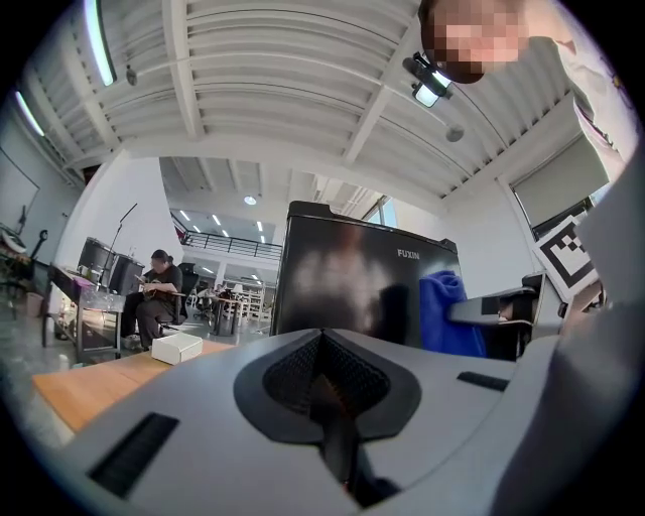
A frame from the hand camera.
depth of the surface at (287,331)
Roughly 17.2 centimeters.
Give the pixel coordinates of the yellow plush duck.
Not in this picture.
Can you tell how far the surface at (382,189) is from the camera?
Roughly 195.7 centimeters.
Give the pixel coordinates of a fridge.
(353,293)
